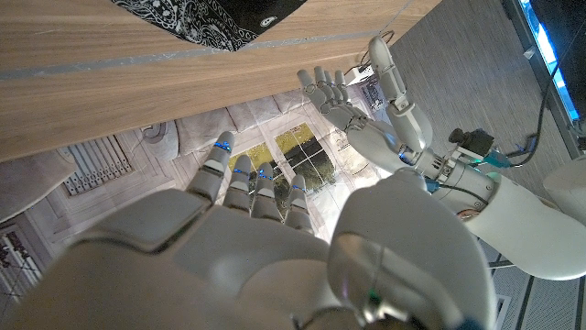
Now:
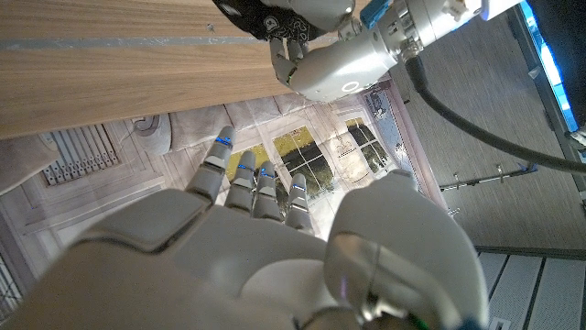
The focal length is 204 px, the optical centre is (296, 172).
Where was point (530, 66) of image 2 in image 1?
[525, 46]
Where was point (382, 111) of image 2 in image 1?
[379, 102]
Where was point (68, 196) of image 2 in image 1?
[88, 205]
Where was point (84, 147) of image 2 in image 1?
[99, 157]
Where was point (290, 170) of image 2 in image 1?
[293, 166]
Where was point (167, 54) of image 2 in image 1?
[173, 67]
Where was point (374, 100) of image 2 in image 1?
[371, 91]
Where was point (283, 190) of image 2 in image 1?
[287, 185]
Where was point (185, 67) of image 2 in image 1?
[190, 76]
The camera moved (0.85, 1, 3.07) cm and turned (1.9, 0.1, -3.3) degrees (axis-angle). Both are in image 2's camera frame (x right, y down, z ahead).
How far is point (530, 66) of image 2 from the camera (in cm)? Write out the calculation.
In image 1: (525, 46)
Lens distortion: small, but non-square pixels can throw off triangulation
Depth by eye: about 135.7 cm
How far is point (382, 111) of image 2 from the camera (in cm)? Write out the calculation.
In image 1: (379, 102)
Lens distortion: small, but non-square pixels can throw off triangulation
Depth by eye: about 106.2 cm
